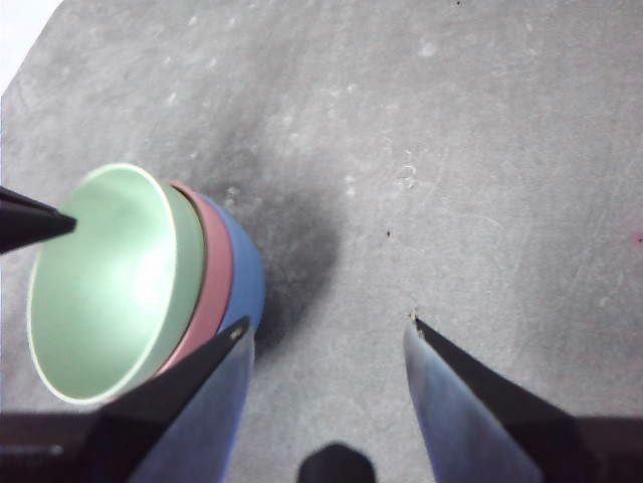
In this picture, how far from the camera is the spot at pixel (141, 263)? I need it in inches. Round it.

13 inches

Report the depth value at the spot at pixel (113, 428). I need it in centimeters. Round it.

6 centimeters

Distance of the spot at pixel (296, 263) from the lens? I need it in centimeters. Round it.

37 centimeters

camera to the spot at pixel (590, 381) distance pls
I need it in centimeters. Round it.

25 centimeters

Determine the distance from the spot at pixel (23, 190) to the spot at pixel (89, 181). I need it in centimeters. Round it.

39 centimeters

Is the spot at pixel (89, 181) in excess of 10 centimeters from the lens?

yes

